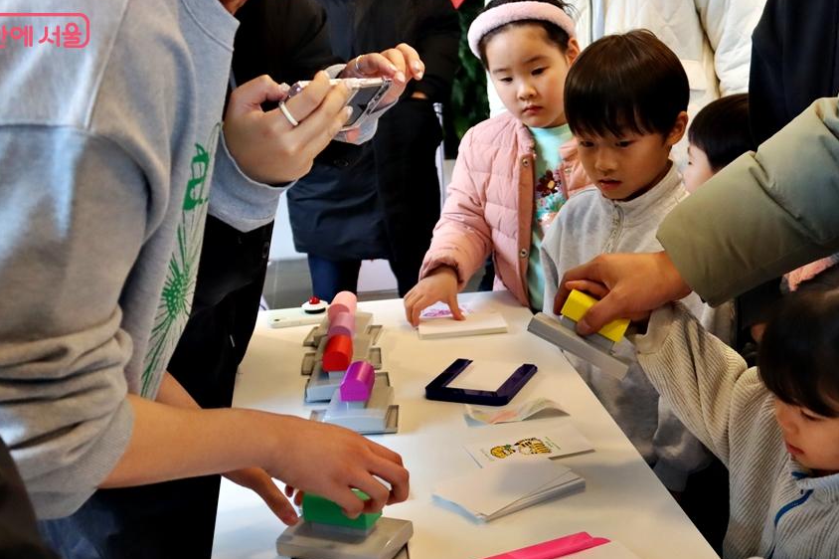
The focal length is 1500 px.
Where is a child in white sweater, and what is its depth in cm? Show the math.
Location: (628, 213)
Endpoints: (614, 38), (671, 488)
Size in pixels = √((671 - 614)² + (488 - 38)²) = 454 px
True size ≈ 58.7 cm
Distance from the camera = focal length · true size / size in pixels = 1500 · 58.7 / 454 = 193.9 cm
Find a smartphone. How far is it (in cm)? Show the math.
Location: (357, 97)
Endpoints: (282, 97), (389, 91)
Size in pixels = √((389 - 282)² + (97 - 91)²) = 107 px
True size ≈ 12.1 cm
Distance from the camera = focal length · true size / size in pixels = 1500 · 12.1 / 107 = 169.6 cm
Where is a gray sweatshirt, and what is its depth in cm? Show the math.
Location: (634, 390)
Endpoints: (596, 189), (668, 487)
Size in pixels = √((668 - 596)² + (487 - 189)²) = 307 px
True size ≈ 39.8 cm
Distance from the camera = focal length · true size / size in pixels = 1500 · 39.8 / 307 = 194.5 cm
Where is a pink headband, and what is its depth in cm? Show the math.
Location: (518, 16)
Endpoints: (468, 27), (567, 13)
Size in pixels = √((567 - 468)² + (27 - 13)²) = 100 px
True size ≈ 14.6 cm
Distance from the camera = focal length · true size / size in pixels = 1500 · 14.6 / 100 = 219.0 cm
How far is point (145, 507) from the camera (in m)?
1.53
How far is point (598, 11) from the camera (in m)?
2.68
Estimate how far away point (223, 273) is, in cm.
159.3
